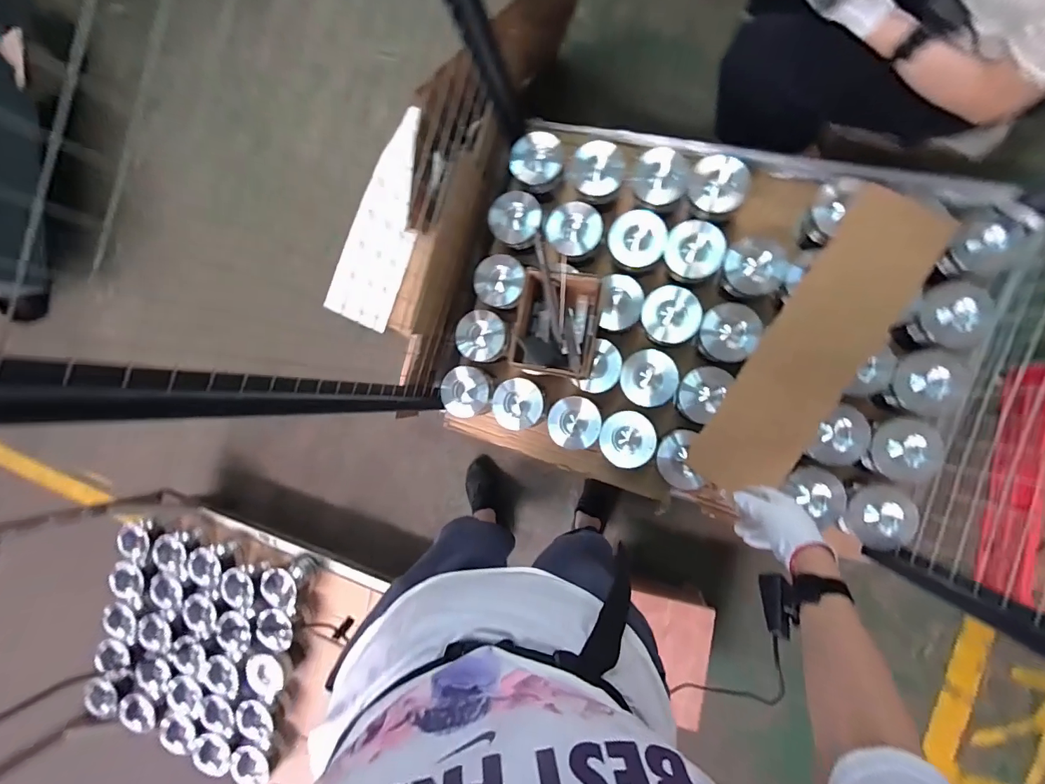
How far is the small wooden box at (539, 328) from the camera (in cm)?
91.6
